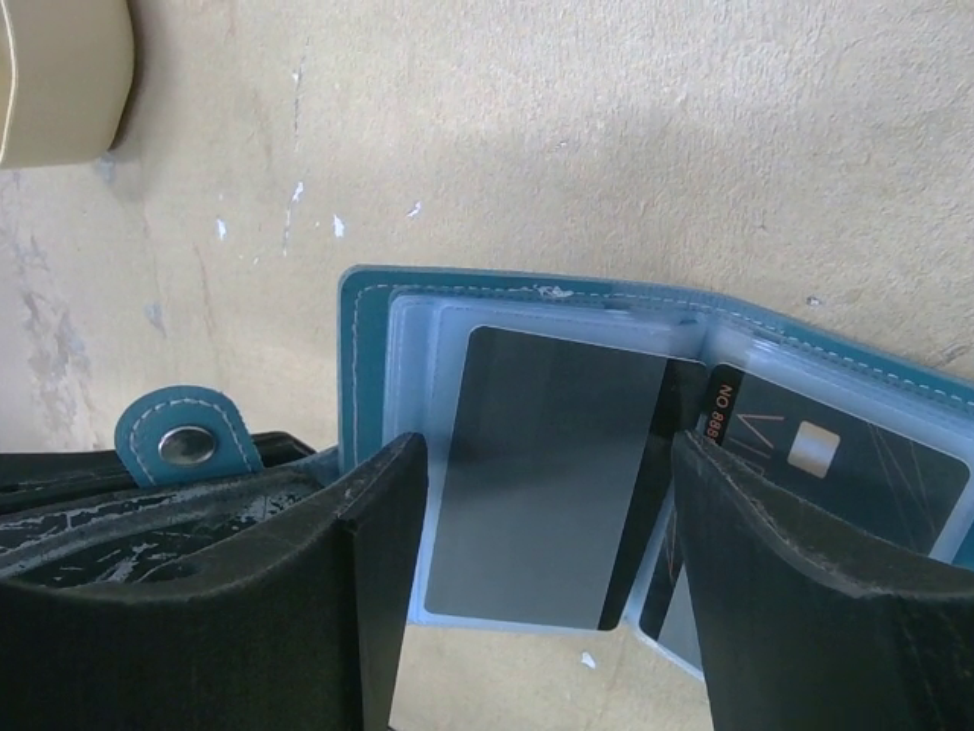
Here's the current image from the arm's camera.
If this photo were rotated 90 degrees counterclockwise, would the dark VIP card at x=877, y=478 end up nearer the top or bottom?
(1) bottom
(2) top

2

Which side edge, left or right, would the tan tray at x=20, y=61 leave the frame through if it took the longest horizontal path out?
(1) right
(2) left

1

